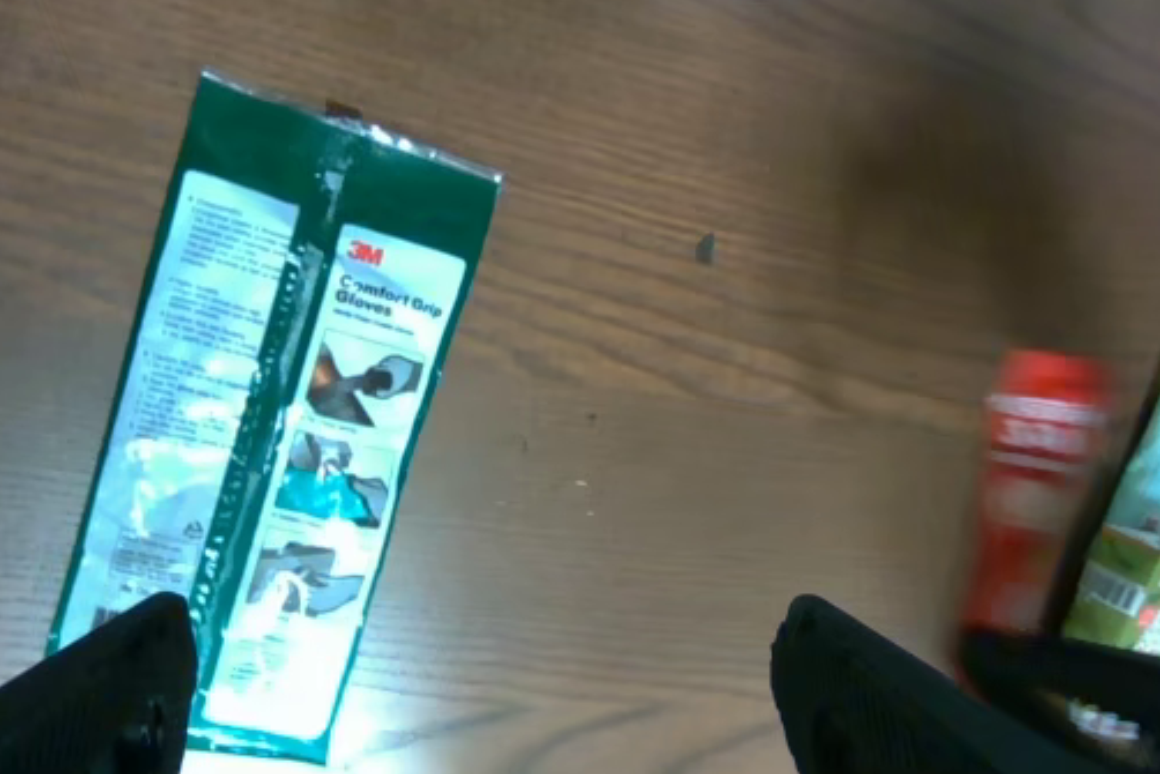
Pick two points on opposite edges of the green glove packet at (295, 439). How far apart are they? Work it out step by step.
Physical span: about 13.5 cm
Edges: (118, 385), (407, 474)
Apparent span = sqrt((407 - 118)^2 + (474 - 385)^2) = 302 px
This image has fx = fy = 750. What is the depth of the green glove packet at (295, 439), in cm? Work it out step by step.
Depth = focal length * physical span / apparent span = 750 * 13.5 / 302 = 33.5 cm
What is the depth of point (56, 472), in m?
0.330
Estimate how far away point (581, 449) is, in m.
0.392
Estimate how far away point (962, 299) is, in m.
0.438
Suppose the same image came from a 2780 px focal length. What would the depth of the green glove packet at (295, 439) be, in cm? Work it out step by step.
Depth = focal length * physical span / apparent span = 2780 * 13.5 / 302 = 124.3 cm
